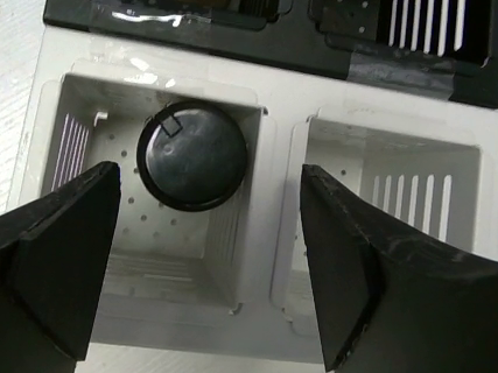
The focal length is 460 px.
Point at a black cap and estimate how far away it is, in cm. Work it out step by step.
Location: (193, 157)
Edges: (153, 117), (231, 195)
Span in pixels = sqrt((231 - 153)**2 + (195 - 117)**2) = 110 px
Physical span ~ 4.1 cm
Distance from the camera = focal length * physical span / span in pixels = 460 * 4.1 / 110 = 17.1 cm
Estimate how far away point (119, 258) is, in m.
0.259
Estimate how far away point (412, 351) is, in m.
0.062
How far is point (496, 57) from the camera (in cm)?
19.2
